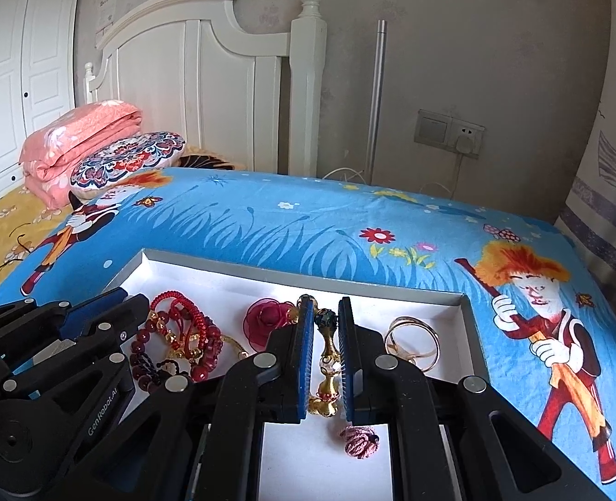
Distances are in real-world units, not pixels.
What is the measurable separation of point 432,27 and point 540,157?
1.401 ft

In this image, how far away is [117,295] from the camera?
149mm

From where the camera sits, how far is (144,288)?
23.0 cm

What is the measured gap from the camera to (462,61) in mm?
493

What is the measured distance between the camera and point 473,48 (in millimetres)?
462

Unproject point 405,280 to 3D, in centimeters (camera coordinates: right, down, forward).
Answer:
(9.4, 3.0, 26.5)

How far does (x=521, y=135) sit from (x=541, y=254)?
0.411 meters

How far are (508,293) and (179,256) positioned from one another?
330mm

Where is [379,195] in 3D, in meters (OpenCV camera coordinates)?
(0.106, -0.081, 0.405)

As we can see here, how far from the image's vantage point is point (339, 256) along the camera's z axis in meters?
0.294

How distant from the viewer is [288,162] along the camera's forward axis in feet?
2.594

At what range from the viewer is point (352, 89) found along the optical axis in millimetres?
657

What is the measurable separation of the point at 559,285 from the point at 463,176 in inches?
18.55

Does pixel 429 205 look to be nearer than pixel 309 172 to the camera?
Yes

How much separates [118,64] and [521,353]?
164.1 cm

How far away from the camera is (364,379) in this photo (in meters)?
0.073

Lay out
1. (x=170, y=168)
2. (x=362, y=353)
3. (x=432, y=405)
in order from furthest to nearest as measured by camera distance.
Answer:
(x=170, y=168)
(x=362, y=353)
(x=432, y=405)

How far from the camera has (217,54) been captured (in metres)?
0.710

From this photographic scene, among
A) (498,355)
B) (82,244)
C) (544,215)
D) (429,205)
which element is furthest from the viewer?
(544,215)

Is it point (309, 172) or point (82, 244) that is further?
point (309, 172)

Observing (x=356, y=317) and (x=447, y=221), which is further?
(x=447, y=221)

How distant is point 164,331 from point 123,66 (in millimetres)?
1391

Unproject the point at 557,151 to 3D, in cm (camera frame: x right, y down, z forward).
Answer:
(63.2, -24.5, 47.7)
